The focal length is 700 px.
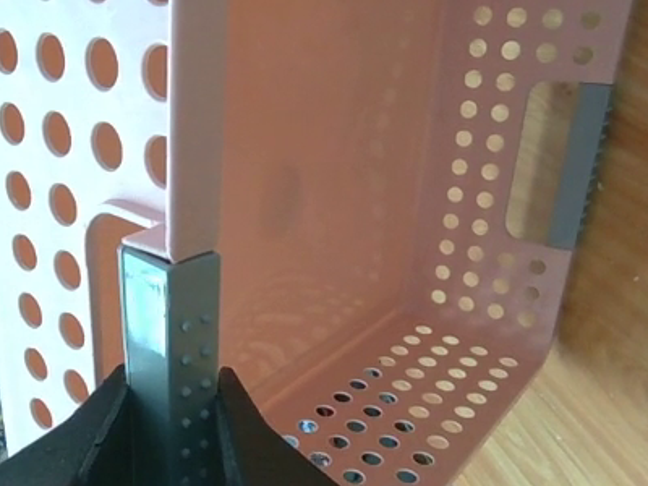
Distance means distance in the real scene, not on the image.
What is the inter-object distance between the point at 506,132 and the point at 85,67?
27.1 centimetres

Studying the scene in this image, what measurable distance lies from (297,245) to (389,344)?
9.5cm

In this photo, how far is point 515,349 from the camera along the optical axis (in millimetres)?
371

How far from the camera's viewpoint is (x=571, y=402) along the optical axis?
38.5 centimetres

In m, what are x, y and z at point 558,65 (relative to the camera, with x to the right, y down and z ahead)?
(0.102, -0.079, 0.339)

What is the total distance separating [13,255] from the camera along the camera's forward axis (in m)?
0.146

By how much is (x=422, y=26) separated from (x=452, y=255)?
117 mm

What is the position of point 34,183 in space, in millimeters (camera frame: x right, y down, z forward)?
(-59, -12, 136)

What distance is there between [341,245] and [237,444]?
0.745ft

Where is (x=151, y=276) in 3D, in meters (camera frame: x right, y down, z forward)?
(-0.028, 0.005, 0.109)

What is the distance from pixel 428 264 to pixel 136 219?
280 millimetres

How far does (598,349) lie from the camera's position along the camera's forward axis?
365 millimetres

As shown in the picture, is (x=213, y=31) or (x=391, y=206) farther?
(x=391, y=206)

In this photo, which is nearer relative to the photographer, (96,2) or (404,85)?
(96,2)

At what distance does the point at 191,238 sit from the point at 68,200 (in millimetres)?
41

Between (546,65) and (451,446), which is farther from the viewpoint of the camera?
(546,65)

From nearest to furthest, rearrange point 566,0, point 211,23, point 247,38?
point 211,23, point 247,38, point 566,0

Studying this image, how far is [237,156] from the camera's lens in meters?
0.241

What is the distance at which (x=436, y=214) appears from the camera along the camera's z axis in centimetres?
37.9

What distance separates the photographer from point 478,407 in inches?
12.42

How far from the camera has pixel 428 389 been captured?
324mm

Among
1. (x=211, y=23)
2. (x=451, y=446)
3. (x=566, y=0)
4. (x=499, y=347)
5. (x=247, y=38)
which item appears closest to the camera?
(x=211, y=23)

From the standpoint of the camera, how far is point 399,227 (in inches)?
14.52
